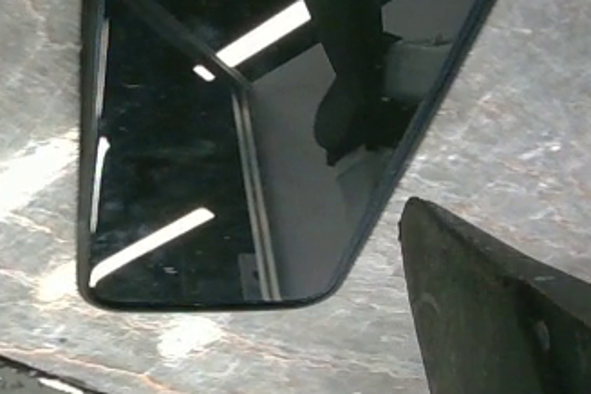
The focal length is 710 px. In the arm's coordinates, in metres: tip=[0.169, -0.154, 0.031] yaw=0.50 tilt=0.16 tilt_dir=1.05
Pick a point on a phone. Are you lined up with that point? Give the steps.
Phone: at (309, 4)
Spot straight below the gripper: (183, 159)
Offset right in the image ~ 0.026 m
Offset up in the image ~ 0.041 m
Image right, in the arm's axes = (cos(yaw), sin(yaw)) = (cos(0.50), sin(0.50)) = (0.878, 0.479)
Image up, in the arm's axes = (-sin(yaw), cos(yaw)) = (-0.479, 0.878)
Move = offset right * image right + offset up * image up = 0.026 * (0.878, 0.479) + 0.041 * (-0.479, 0.878) = (0.003, 0.048) m
Goal = tip + move = (0.169, -0.154) + (0.003, 0.048) = (0.172, -0.106) m
Length of the move = sqrt(0.003**2 + 0.048**2) = 0.048 m
Lined up (within 0.02 m)? 0.048 >= 0.02, so no
